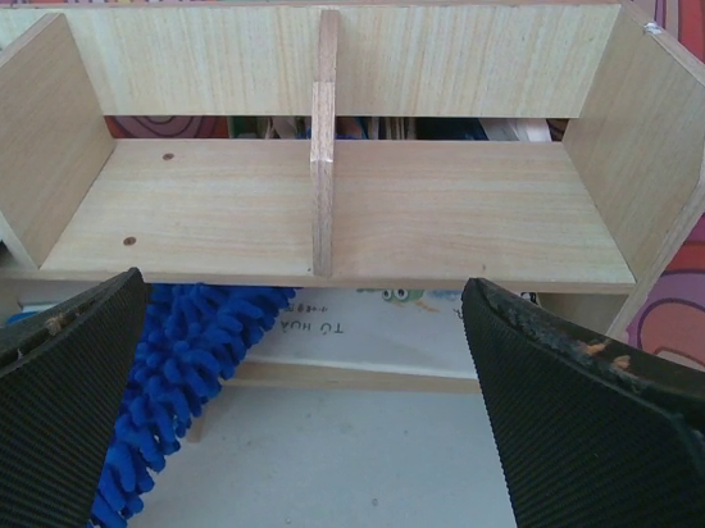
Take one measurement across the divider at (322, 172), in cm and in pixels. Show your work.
Physical span ≈ 16.8 cm
Endpoints: (319, 276), (327, 10)
Span in pixels = √((327 − 319)² + (276 − 10)²) = 266 px
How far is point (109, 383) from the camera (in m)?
0.123
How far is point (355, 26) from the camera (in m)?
0.336
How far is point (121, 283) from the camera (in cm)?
13.1
